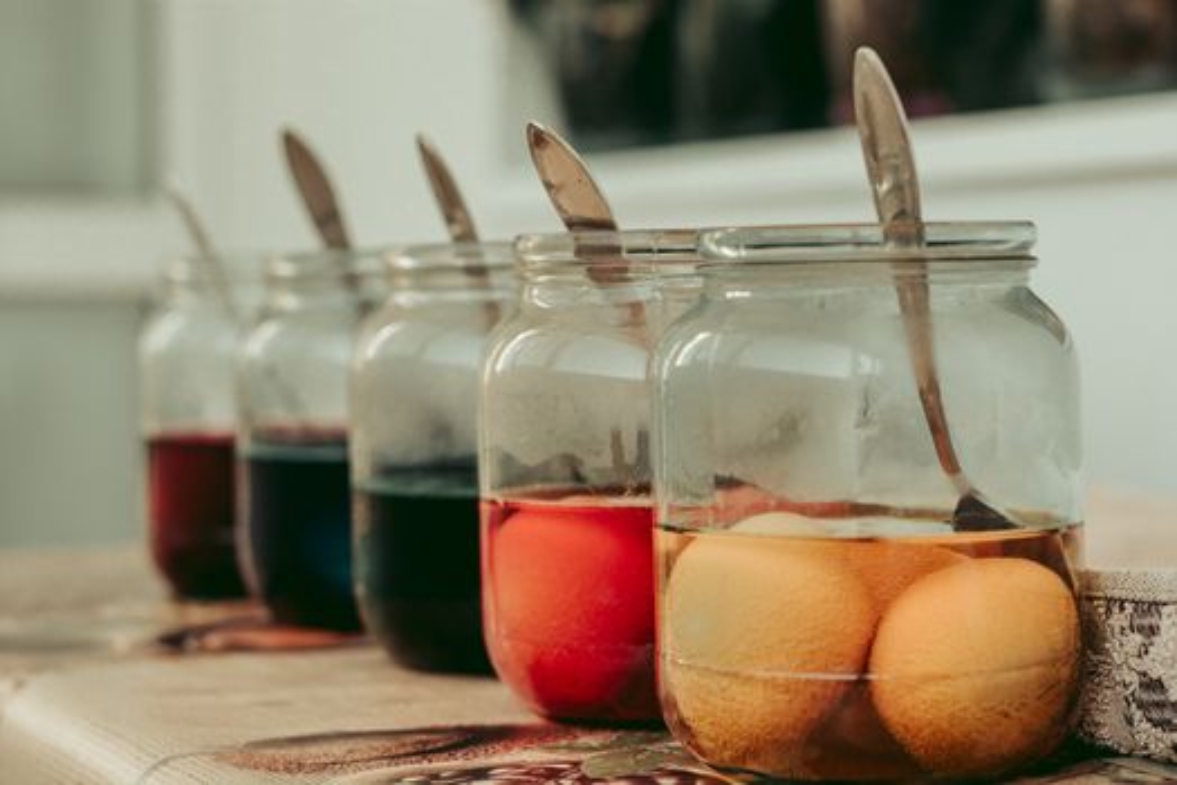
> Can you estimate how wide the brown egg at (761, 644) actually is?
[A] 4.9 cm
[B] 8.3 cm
A
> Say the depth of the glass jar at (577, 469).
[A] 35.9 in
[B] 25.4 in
A
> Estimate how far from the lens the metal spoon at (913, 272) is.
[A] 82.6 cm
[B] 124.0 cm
A
